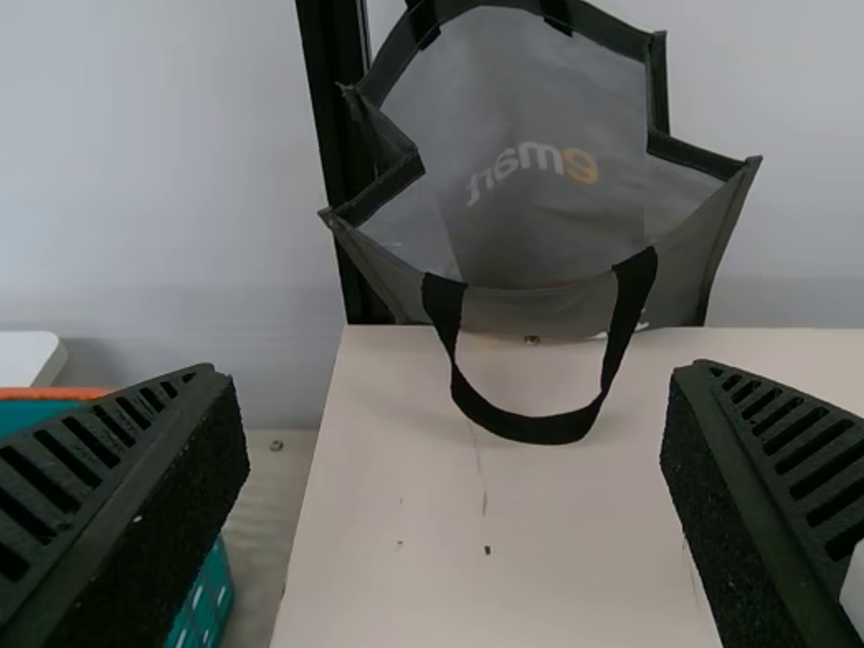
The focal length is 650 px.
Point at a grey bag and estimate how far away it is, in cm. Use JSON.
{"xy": [536, 202], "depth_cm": 67.8}
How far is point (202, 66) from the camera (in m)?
0.602
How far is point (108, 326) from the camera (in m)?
0.796
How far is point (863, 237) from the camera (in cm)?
76.0
